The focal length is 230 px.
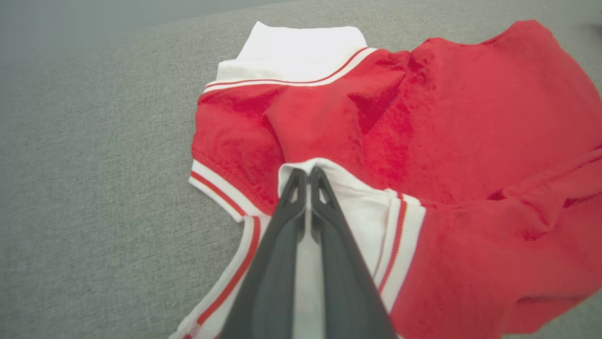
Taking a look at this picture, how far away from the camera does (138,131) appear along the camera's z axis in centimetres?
18.4

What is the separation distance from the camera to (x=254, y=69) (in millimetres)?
203

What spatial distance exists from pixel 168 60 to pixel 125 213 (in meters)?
0.162

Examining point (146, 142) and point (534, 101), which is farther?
point (534, 101)

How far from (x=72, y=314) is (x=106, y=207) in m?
0.064

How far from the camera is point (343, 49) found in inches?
8.73

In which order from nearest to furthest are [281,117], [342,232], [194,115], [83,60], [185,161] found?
[342,232], [281,117], [185,161], [194,115], [83,60]

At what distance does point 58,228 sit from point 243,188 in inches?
5.05

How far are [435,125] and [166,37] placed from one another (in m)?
0.295

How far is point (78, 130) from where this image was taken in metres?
0.186

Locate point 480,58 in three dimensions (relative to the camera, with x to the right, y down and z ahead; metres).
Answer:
(0.184, -0.107, 0.229)

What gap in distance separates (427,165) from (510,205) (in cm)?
5.2

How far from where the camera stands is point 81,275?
0.434 ft

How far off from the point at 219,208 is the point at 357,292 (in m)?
0.117

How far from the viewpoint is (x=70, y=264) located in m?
0.135

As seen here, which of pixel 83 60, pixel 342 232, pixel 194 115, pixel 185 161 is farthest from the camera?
pixel 83 60

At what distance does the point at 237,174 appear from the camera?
0.512 ft

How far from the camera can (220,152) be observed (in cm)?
16.1

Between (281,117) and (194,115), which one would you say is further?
(194,115)

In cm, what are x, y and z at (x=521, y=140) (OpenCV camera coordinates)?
(18.0, -1.8, 18.0)

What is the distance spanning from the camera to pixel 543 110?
0.643 feet

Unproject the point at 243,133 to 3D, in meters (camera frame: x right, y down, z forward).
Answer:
(-0.041, -0.021, 0.164)

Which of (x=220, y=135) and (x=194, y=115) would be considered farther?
(x=194, y=115)
